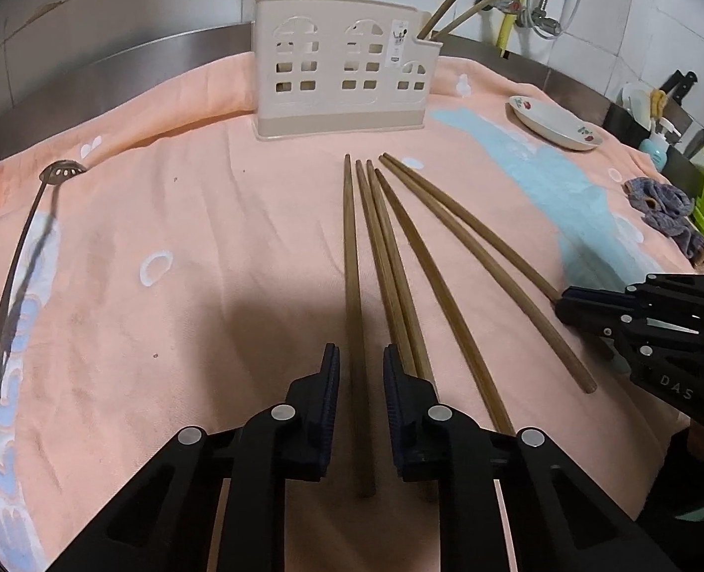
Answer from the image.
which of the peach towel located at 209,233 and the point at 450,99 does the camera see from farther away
the point at 450,99
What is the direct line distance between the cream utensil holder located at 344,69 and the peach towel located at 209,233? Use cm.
roughly 19.0 centimeters
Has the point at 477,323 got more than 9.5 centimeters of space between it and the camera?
yes
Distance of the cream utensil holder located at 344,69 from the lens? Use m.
roughly 0.228 meters
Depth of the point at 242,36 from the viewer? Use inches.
roughly 9.6 inches
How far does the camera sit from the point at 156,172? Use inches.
roughly 8.4 inches
